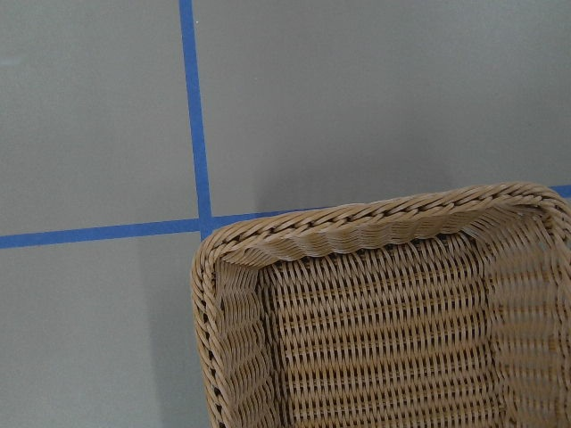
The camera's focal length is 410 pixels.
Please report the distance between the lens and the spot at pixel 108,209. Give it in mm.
328
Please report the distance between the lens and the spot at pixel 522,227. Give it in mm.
276
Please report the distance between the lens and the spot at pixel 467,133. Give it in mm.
328
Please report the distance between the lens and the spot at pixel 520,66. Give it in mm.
328
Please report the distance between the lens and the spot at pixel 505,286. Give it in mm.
297
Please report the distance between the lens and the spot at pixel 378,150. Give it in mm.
328
